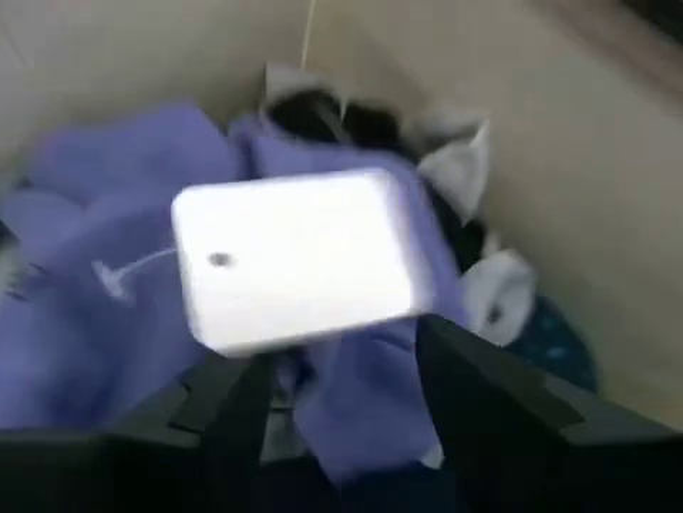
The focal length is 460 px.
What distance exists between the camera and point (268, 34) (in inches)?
9.03

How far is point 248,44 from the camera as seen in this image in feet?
0.728

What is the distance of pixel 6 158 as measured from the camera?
157 millimetres

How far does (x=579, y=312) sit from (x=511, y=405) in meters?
0.212

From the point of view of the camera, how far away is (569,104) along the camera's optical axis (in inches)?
7.42

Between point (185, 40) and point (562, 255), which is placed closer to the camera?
point (185, 40)

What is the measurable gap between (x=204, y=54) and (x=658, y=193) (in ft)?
0.645

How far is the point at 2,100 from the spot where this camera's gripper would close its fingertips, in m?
0.138

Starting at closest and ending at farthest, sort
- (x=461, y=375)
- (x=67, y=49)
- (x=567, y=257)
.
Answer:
(x=461, y=375) < (x=67, y=49) < (x=567, y=257)

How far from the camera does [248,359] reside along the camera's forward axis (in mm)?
89

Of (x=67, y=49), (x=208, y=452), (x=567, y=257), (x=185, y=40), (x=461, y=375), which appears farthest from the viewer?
(x=567, y=257)

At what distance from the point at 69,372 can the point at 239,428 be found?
0.075 metres

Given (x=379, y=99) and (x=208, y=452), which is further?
(x=379, y=99)

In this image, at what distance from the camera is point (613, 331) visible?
249mm

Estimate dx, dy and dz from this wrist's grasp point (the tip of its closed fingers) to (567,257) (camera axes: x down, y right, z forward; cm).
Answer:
(-2.0, 11.1, 12.8)

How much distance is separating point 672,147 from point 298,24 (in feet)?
0.578

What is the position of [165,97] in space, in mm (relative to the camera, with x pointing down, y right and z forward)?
(-72, -80, 202)

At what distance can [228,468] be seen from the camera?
0.075m

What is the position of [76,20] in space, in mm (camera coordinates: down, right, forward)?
(-80, -90, 148)

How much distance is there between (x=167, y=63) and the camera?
0.190 m

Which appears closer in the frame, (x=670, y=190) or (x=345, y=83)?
(x=670, y=190)

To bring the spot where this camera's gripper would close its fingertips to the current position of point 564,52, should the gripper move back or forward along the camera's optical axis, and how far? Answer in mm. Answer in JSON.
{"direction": "forward", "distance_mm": 67}

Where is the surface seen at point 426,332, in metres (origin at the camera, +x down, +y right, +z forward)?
(0.016, 0.018, 0.101)

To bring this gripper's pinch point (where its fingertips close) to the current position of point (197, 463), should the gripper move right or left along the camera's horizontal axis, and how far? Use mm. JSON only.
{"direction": "left", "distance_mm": 19}

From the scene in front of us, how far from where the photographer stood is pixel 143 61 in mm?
180

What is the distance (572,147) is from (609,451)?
0.571 ft

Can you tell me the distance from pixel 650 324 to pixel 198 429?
23.8cm
